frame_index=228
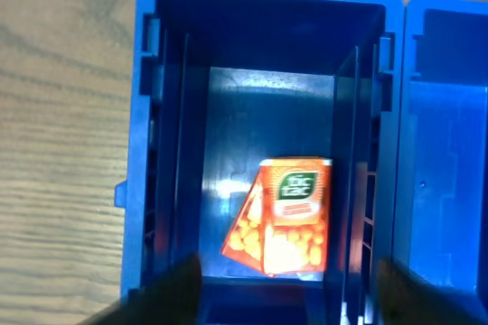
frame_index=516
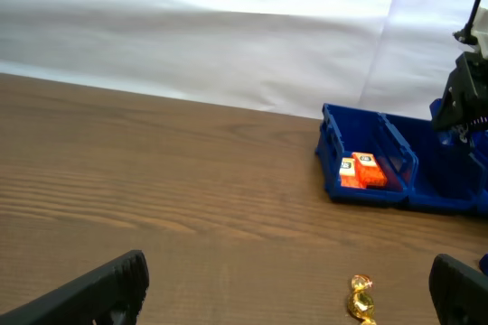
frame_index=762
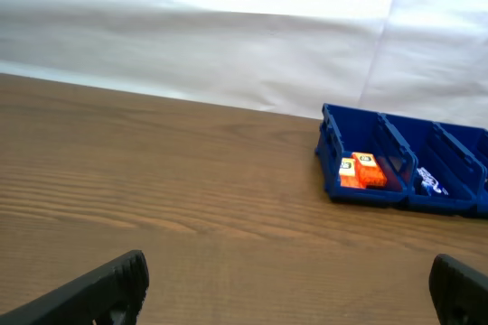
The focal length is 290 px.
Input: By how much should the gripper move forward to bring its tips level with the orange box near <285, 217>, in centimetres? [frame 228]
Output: 5.1 cm
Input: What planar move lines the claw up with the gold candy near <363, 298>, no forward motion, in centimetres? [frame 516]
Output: 6.6 cm right, 15.4 cm down
